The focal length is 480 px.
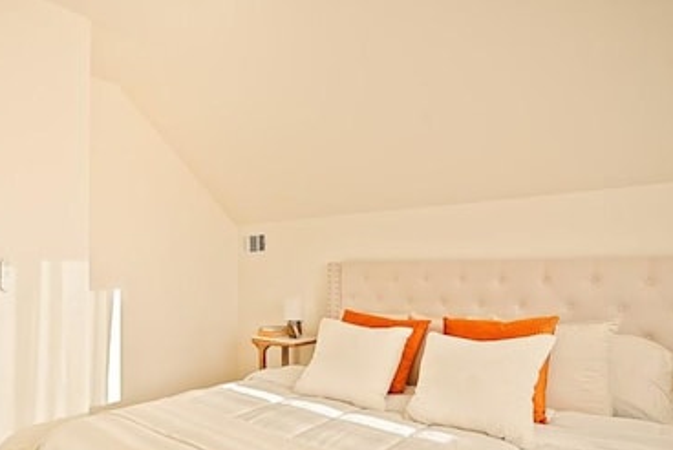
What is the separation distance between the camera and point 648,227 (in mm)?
2706

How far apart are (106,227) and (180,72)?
112 cm

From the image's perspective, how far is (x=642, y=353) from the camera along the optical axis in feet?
7.90

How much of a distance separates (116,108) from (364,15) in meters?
1.82

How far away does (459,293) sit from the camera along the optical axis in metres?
3.01

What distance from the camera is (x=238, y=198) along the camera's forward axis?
12.5 ft

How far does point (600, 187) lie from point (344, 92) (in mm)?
1392

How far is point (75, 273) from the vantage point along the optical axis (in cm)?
225

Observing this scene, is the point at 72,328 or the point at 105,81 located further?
the point at 105,81

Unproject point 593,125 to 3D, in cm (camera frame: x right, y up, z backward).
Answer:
(113, 44, -258)

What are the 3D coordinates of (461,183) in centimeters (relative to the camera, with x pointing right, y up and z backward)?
(68, 22, -305)

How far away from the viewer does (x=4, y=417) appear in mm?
1888

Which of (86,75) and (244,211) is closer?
(86,75)

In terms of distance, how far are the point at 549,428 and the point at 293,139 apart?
2.08 m

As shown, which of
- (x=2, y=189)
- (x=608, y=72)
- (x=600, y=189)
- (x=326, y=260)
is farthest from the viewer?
(x=326, y=260)

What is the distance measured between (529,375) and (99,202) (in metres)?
2.63

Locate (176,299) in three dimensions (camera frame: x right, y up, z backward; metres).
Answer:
(-1.25, -0.57, -3.49)

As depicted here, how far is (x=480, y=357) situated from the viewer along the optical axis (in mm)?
2128

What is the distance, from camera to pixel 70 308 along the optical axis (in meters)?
2.20

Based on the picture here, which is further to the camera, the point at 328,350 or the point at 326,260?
the point at 326,260

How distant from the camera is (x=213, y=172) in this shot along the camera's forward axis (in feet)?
12.0

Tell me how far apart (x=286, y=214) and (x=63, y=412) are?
2173 millimetres

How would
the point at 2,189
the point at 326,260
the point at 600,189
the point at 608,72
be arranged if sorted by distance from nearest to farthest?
the point at 2,189 → the point at 608,72 → the point at 600,189 → the point at 326,260
